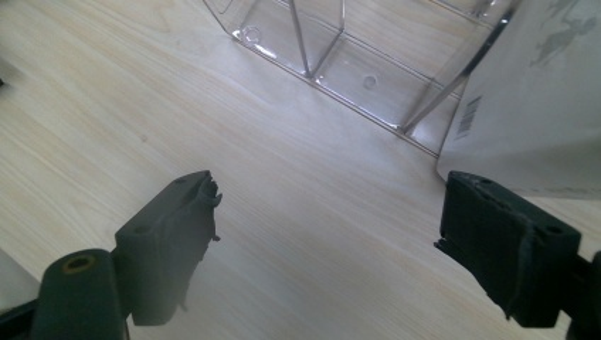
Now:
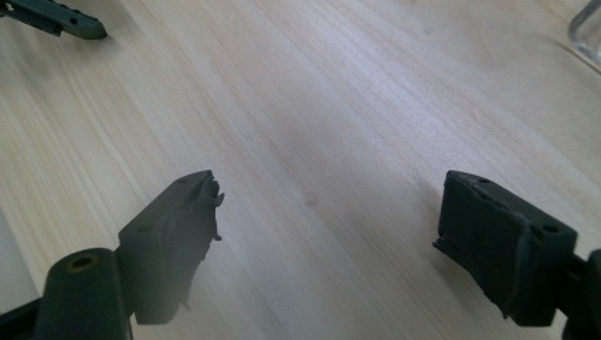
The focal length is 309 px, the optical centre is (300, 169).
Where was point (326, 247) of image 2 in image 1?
[156, 159]
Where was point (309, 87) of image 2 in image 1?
[130, 84]
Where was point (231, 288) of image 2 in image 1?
[116, 197]
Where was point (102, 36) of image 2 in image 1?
[1, 84]
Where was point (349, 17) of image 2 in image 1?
[141, 44]
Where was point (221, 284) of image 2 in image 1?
[110, 197]
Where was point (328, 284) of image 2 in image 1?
[161, 176]
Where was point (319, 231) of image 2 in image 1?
[151, 153]
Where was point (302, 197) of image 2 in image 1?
[140, 139]
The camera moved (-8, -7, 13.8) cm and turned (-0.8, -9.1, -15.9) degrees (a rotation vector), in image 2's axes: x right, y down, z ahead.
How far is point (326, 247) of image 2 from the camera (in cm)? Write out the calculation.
Match in image 1: (156, 159)
Lens distortion: small
Without the rotation = (156, 159) rotated by (0.8, 9.1, 15.9) degrees = (220, 125)
Shift in y = 125 - 247 = -122 px
Pixels from centre = 125 - 169 = -44 px
Depth = (focal length * move down - pixels from centre * move ahead) / shift = (309 * (-7) - (-44) * 13.8) / (-122) = (-2163 - (-607.2)) / (-122) = -1555.8 / (-122) = 12.8 cm
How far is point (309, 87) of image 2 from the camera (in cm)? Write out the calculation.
Match in image 1: (130, 84)
Lens distortion: small
Without the rotation = (130, 84) rotated by (0.8, 9.1, 15.9) degrees = (216, 51)
Shift in x = 216 - 309 = -93 px
Pixels from centre = 216 - 300 = -84 px
Depth = (focal length * move right - pixels from centre * move ahead) / shift = (309 * (-8) - (-84) * 13.8) / (-93) = (-2472 - (-1159.2)) / (-93) = -1312.8 / (-93) = 14.1 cm
